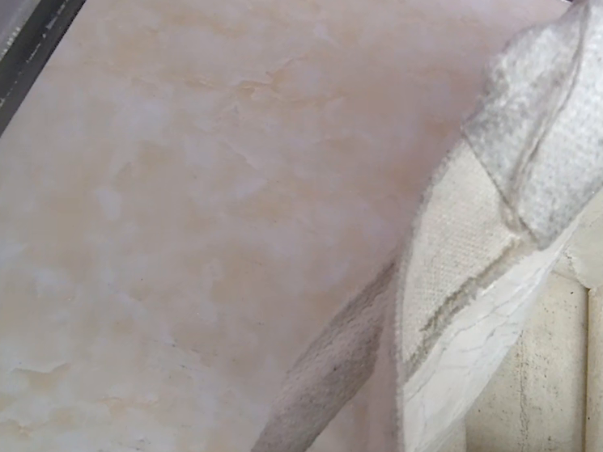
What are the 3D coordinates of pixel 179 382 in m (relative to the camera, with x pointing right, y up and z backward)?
(-0.069, -0.088, -0.332)

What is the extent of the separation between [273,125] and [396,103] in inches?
3.91

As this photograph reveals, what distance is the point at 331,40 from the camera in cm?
46.3

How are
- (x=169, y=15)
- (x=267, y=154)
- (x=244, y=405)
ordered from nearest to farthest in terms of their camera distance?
(x=244, y=405)
(x=267, y=154)
(x=169, y=15)

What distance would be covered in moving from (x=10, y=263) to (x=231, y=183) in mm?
138

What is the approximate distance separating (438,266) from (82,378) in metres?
0.28

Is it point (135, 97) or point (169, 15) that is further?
point (169, 15)

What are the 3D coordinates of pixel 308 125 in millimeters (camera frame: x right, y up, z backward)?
(10, 68, -423)

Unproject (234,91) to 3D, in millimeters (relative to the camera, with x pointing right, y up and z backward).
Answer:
(-44, 90, -432)

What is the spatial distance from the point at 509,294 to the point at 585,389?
26.4cm

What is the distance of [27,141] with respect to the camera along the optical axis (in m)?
0.40

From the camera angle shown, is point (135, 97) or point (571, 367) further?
point (135, 97)

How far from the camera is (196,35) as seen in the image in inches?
17.89

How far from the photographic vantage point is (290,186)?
1.306 ft

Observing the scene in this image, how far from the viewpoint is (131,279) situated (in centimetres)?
36.1

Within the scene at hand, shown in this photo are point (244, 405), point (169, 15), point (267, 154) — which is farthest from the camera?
point (169, 15)

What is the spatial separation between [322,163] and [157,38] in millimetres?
154

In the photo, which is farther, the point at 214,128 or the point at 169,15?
the point at 169,15

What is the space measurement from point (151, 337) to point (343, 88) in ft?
0.74

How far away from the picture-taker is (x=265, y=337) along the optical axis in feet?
1.14

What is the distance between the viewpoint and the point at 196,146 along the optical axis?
0.41 metres

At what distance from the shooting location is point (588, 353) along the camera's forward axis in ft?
1.07

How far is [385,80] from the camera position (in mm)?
449
